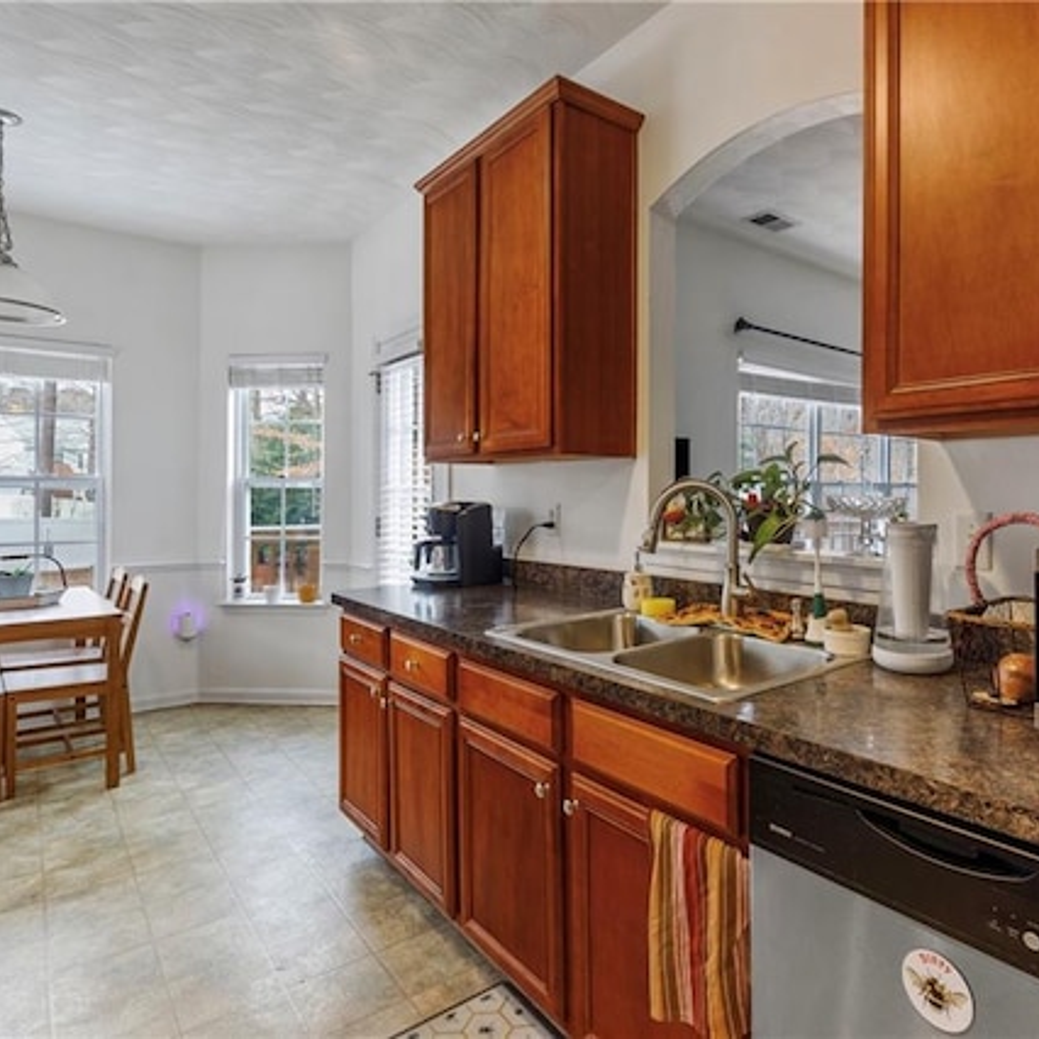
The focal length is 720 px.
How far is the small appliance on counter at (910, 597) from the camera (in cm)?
146.9
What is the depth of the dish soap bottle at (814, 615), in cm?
171.0
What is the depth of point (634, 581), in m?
2.20
